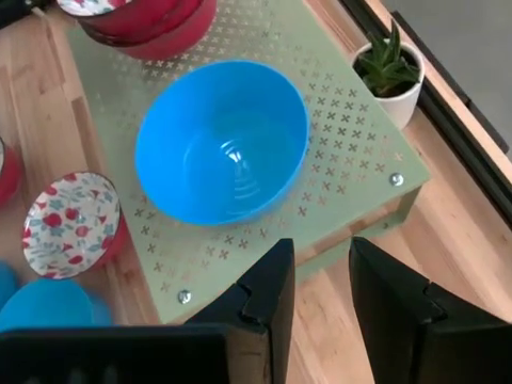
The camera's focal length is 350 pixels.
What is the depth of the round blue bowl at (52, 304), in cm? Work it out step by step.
Physical size ≈ 10.2 cm
Edges: (4, 306), (102, 300)
Size in pixels = √((102 − 4)² + (306 − 300)²) = 98 px
Depth = focal length × physical size / size in pixels = 350 × 10.2 / 98 = 36.4 cm
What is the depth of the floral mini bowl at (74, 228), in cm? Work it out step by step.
Physical size ≈ 10.7 cm
Edges: (53, 182), (88, 268)
Size in pixels = √((88 − 53)² + (268 − 182)²) = 93 px
Depth = focal length × physical size / size in pixels = 350 × 10.7 / 93 = 40.3 cm
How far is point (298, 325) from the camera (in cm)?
35.6
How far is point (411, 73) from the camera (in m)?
0.330
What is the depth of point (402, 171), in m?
0.247
